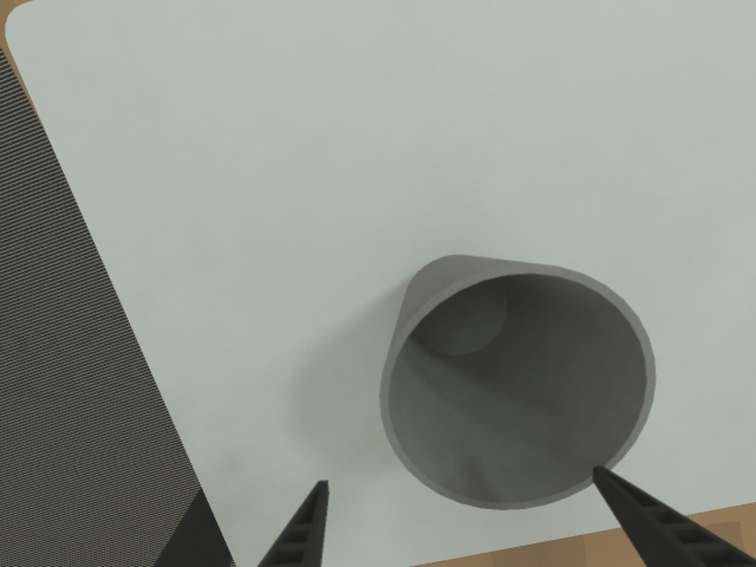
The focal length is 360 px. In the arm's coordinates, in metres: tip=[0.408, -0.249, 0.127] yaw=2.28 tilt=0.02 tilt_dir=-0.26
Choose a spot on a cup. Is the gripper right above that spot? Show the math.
Cup: pixel (513, 380)
Spot straight below the gripper: (417, 325)
Gap right in the picture: about 0.044 m
Gap up in the picture: about -0.018 m
Picture right, in the arm's axes = (cos(yaw), sin(yaw)) = (cos(2.28), sin(2.28)) = (-0.651, 0.759)
Picture up, in the arm's axes = (-sin(yaw), cos(yaw)) = (-0.759, -0.651)
Move = gap right * picture right + gap up * picture up = 0.044 * (-0.651, 0.759) + (-0.018) * (-0.759, -0.651) = (-0.015, 0.045) m
Target = tip + move = (0.408, -0.249) + (-0.015, 0.045) = (0.393, -0.204) m
Length of the move = sqrt((-0.015)^2 + 0.045^2) = 0.047 m
Lined up (within 0.02 m)? 0.047 >= 0.02, so no
